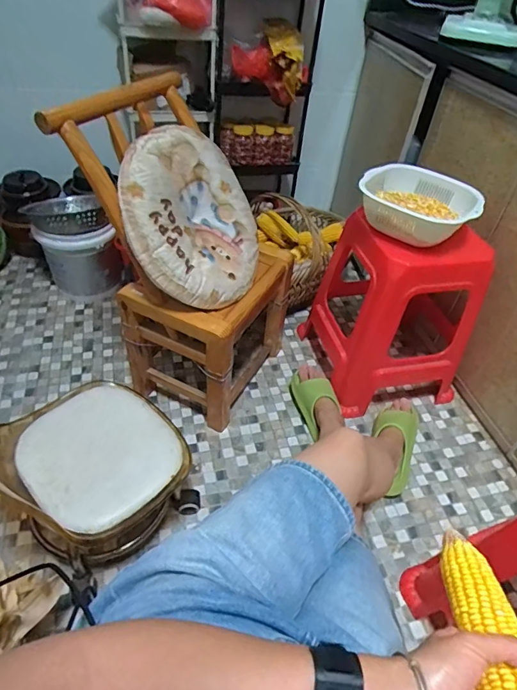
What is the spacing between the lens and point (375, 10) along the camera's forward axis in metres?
1.494

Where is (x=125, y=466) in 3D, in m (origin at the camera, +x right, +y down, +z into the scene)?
(-0.258, 0.236, 0.834)

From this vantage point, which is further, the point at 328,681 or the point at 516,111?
the point at 516,111

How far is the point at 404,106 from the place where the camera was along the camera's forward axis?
177.6cm

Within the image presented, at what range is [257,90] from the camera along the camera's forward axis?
149.0 centimetres

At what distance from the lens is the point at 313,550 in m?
0.518

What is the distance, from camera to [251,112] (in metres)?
1.541

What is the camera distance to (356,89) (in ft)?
5.650

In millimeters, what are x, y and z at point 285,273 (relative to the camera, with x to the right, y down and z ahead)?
(73, -190, 1151)

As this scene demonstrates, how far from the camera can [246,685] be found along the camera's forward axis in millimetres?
296

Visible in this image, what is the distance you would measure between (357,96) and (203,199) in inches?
44.64

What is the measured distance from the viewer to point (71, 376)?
4.148 feet

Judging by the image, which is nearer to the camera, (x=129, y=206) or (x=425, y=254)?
(x=129, y=206)

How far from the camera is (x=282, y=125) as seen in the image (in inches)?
63.99

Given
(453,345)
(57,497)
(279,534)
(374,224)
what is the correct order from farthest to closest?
(453,345) → (374,224) → (57,497) → (279,534)

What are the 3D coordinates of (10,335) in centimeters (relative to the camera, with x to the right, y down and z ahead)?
(-79.2, -3.0, 137.7)

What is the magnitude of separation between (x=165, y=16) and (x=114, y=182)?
0.683 m

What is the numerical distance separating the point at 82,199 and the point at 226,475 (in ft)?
3.423

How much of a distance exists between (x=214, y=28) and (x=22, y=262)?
108.0 centimetres

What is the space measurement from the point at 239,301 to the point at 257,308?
0.109m

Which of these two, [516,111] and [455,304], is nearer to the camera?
[516,111]

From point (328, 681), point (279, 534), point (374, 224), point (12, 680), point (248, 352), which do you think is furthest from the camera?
point (248, 352)

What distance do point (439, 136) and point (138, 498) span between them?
1.272 m
